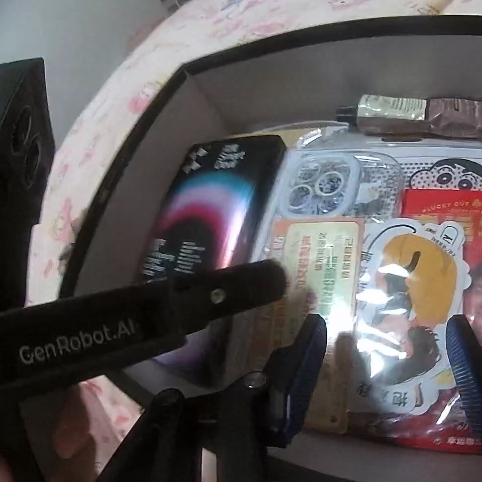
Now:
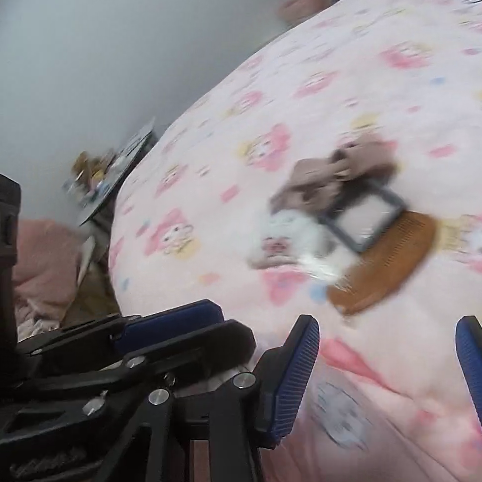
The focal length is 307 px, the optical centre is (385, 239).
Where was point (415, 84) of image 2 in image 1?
hidden
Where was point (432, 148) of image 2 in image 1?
hidden
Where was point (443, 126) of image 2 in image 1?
hidden
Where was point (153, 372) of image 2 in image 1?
on the gripper
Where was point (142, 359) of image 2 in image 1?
on the gripper
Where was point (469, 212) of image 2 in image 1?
hidden
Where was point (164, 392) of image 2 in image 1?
on the gripper
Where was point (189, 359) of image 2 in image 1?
on the gripper
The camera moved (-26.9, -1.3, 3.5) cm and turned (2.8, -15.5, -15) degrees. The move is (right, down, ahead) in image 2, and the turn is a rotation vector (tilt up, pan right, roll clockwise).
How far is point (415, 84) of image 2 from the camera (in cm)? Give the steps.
In image 1: hidden, so can't triangulate
Depth by eye ≈ 40.5 cm
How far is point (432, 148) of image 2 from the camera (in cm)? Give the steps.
In image 1: hidden, so can't triangulate
Depth by eye ≈ 33.2 cm
